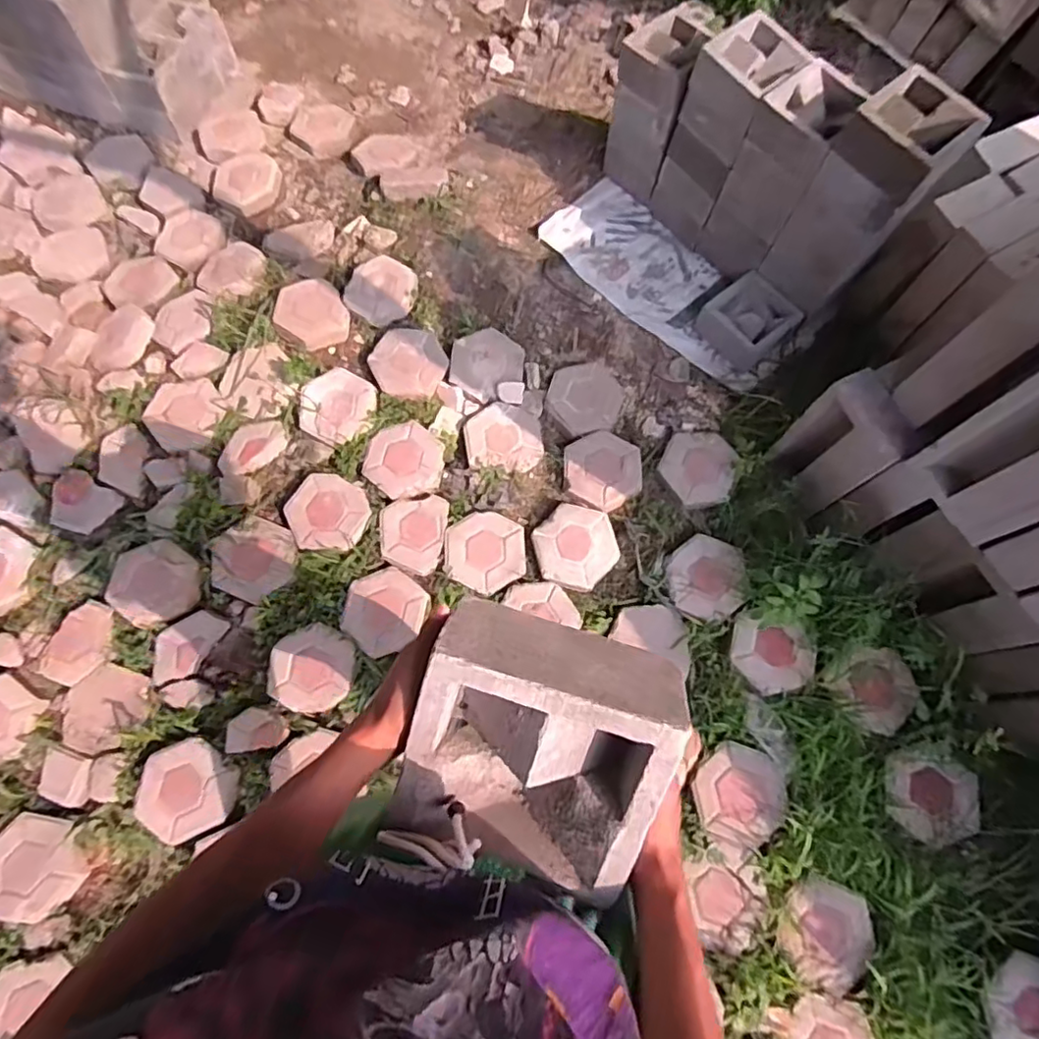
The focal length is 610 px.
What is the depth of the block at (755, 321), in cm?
172.5
